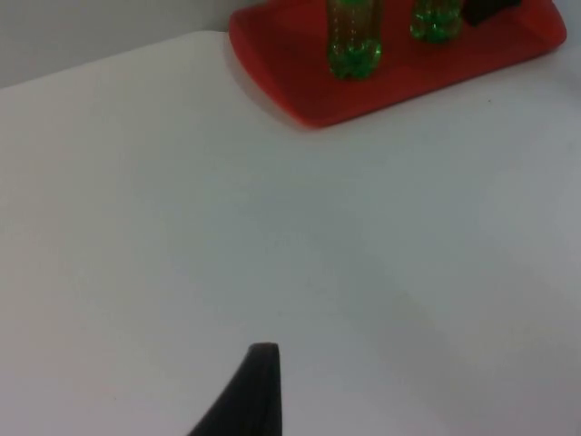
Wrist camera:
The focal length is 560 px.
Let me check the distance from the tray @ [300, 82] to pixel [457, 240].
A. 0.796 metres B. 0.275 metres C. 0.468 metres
B.
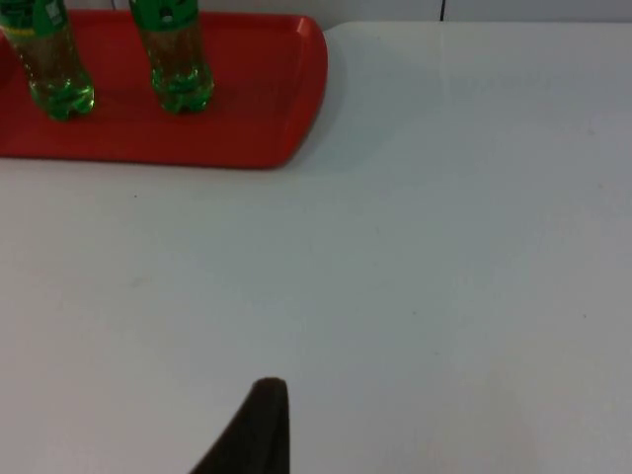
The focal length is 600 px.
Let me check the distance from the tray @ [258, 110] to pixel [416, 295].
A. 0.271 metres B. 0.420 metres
A.
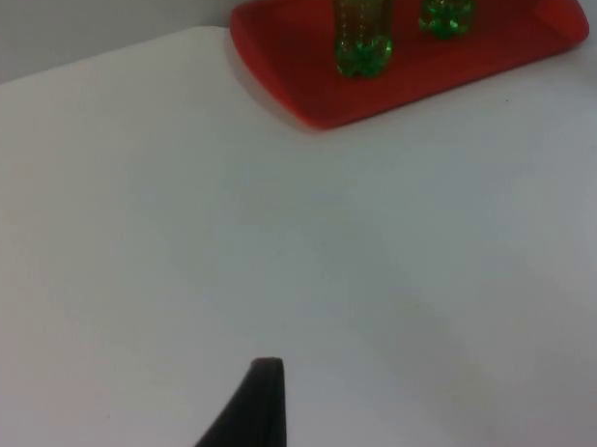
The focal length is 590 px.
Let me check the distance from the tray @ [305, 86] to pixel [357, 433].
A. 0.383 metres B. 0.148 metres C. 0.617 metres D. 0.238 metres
A.
